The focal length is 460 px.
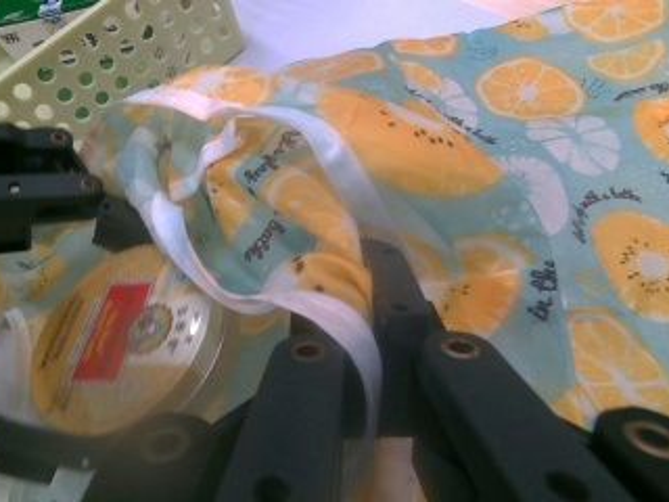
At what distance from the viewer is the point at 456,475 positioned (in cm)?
6.2

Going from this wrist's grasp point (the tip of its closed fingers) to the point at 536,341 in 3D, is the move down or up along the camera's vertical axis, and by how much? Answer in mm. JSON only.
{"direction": "down", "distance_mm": 26}

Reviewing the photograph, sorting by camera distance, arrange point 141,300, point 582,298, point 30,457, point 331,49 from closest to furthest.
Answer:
point 30,457, point 141,300, point 582,298, point 331,49

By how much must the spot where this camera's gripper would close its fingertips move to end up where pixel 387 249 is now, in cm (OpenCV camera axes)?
(1.0, -0.7, 0.4)

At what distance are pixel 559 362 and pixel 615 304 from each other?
37mm

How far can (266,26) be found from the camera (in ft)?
1.052

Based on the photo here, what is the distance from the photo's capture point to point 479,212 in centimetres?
17.0

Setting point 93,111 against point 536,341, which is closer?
point 536,341

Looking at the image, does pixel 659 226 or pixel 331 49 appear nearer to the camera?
pixel 659 226

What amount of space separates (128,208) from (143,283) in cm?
3.1

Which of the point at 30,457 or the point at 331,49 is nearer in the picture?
the point at 30,457

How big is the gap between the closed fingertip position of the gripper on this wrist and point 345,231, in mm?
15

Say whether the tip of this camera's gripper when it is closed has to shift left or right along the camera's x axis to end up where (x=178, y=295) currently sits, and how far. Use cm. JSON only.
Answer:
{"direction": "left", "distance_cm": 5.4}

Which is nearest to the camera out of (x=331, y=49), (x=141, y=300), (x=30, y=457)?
(x=30, y=457)

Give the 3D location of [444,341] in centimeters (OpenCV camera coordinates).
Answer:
(1.8, 1.5, 7.4)

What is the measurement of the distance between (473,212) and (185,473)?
0.467ft

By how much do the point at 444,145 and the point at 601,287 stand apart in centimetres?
8.5

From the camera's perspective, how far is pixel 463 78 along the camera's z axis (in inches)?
9.61

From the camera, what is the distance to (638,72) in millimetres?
230

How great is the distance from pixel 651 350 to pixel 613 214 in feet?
0.189

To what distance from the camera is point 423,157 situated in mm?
167

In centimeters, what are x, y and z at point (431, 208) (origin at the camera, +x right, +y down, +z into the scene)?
(3.5, -1.5, 16.5)

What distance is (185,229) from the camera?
0.146m

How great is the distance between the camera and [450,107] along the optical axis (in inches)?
9.33

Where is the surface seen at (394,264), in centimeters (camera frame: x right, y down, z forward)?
(1.3, 0.3, 10.4)

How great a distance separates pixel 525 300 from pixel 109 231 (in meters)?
0.156

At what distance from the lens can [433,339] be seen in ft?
0.245
